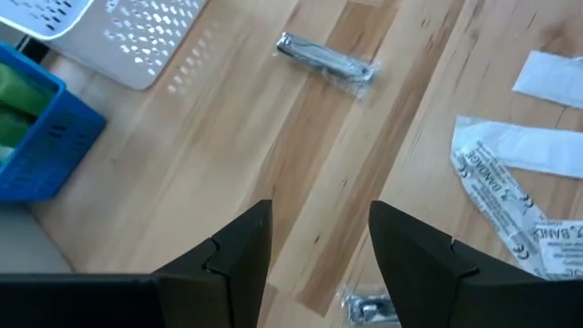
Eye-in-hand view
Q1. how far forward must the claw go to be level with the silvery tube at 327,60
Use centimetres. Number only.
A1. 14.2

Q2. how far left or right do the fingers have to go to be in line with the silvery tube at 327,60
Use centimetres.
A2. 1.5 to the right

Q3. Is it an upward or downward move in the gripper's image to point at the silvery tube at 327,60?
A3. up

